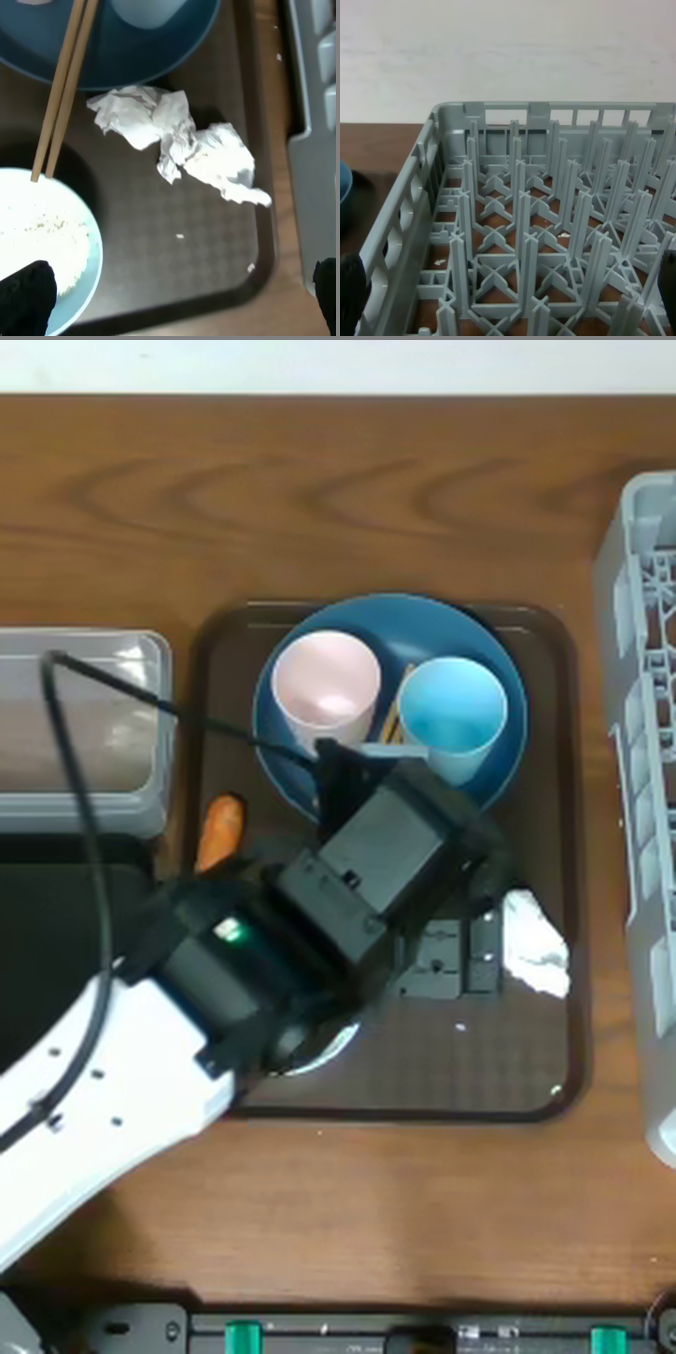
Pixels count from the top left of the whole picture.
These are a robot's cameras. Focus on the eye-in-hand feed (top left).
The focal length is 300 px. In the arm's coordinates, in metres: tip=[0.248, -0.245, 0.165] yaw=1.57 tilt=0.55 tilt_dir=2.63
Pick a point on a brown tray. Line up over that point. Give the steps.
Brown tray: pixel (161, 252)
Spot straight below the gripper: (124, 211)
Offset right in the picture ≈ 0.032 m
Offset up in the picture ≈ -0.037 m
Picture right, in the arm's axes = (cos(yaw), sin(yaw)) = (cos(1.57), sin(1.57)) = (0.001, 1.000)
Picture up, in the arm's axes = (-sin(yaw), cos(yaw)) = (-1.000, 0.001)
Move = offset right × picture right + offset up × picture up = 0.032 × (0.001, 1.000) + (-0.037) × (-1.000, 0.001) = (0.037, 0.032) m
Target = tip + move = (0.248, -0.245) + (0.037, 0.032) = (0.285, -0.213) m
Length of the move = √(0.037² + 0.032²) = 0.049 m
Already lined up (within 0.02 m)? 0.049 ≥ 0.02, so no
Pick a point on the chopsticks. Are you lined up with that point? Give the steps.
Chopsticks: pixel (64, 84)
Spot straight below the gripper: (124, 211)
Offset right in the picture ≈ -0.046 m
Offset up in the picture ≈ 0.090 m
Picture right, in the arm's axes = (cos(yaw), sin(yaw)) = (cos(1.57), sin(1.57)) = (0.001, 1.000)
Picture up, in the arm's axes = (-sin(yaw), cos(yaw)) = (-1.000, 0.001)
Move = offset right × picture right + offset up × picture up = -0.046 × (0.001, 1.000) + 0.090 × (-1.000, 0.001) = (-0.090, -0.046) m
Target = tip + move = (0.248, -0.245) + (-0.090, -0.046) = (0.158, -0.291) m
Length of the move = √((-0.090)² + (-0.046)²) = 0.101 m
Lined up (within 0.02 m)? 0.101 ≥ 0.02, so no
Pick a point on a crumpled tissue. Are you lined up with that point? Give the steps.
Crumpled tissue: pixel (177, 140)
Spot straight below the gripper: (124, 211)
Offset right in the picture ≈ 0.037 m
Offset up in the picture ≈ 0.059 m
Picture right, in the arm's axes = (cos(yaw), sin(yaw)) = (cos(1.57), sin(1.57)) = (0.001, 1.000)
Picture up, in the arm's axes = (-sin(yaw), cos(yaw)) = (-1.000, 0.001)
Move = offset right × picture right + offset up × picture up = 0.037 × (0.001, 1.000) + 0.059 × (-1.000, 0.001) = (-0.059, 0.037) m
Target = tip + move = (0.248, -0.245) + (-0.059, 0.037) = (0.189, -0.208) m
Length of the move = √((-0.059)² + 0.037²) = 0.070 m
Lined up (within 0.02 m)? 0.070 ≥ 0.02, so no
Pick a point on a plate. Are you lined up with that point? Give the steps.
Plate: pixel (153, 64)
Spot straight below the gripper: (124, 211)
Offset right in the picture ≈ 0.017 m
Offset up in the picture ≈ 0.117 m
Picture right, in the arm's axes = (cos(yaw), sin(yaw)) = (cos(1.57), sin(1.57)) = (0.001, 1.000)
Picture up, in the arm's axes = (-sin(yaw), cos(yaw)) = (-1.000, 0.001)
Move = offset right × picture right + offset up × picture up = 0.017 × (0.001, 1.000) + 0.117 × (-1.000, 0.001) = (-0.117, 0.017) m
Target = tip + move = (0.248, -0.245) + (-0.117, 0.017) = (0.131, -0.228) m
Length of the move = √((-0.117)² + 0.017²) = 0.118 m
Lined up (within 0.02 m)? 0.118 ≥ 0.02, so no
